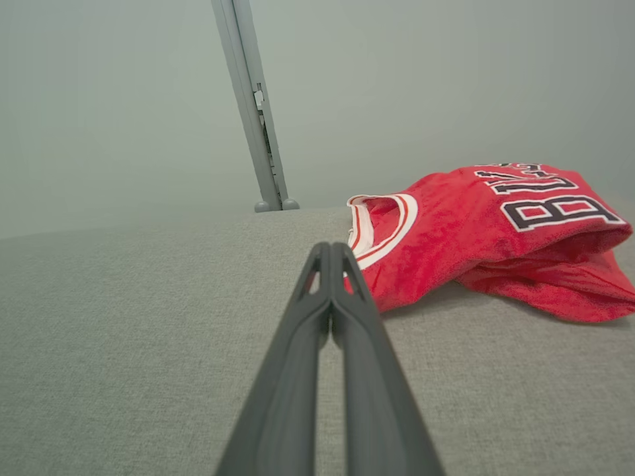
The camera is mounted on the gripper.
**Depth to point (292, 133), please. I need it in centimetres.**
70.0 centimetres

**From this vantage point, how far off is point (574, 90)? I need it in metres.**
0.571 metres

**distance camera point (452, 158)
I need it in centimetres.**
67.7 centimetres

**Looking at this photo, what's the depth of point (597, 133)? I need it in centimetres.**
60.0 centimetres

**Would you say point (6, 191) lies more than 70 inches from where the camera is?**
no

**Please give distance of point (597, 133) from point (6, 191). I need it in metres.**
1.423 metres

